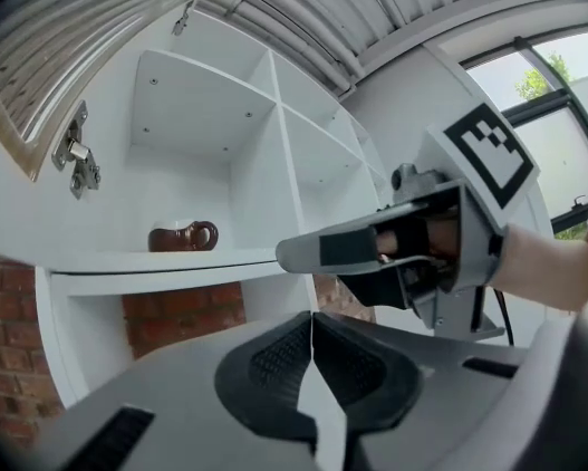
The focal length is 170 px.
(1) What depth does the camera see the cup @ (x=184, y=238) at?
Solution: It's about 9.0 in away.
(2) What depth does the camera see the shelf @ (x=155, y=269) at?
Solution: It's about 4.9 in away.
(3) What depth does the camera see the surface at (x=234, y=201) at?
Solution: It's about 16.6 in away.
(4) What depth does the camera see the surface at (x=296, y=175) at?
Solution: It's about 24.0 in away.
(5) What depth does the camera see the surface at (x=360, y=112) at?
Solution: It's about 45.8 in away.
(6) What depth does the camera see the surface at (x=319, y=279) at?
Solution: It's about 27.4 in away.
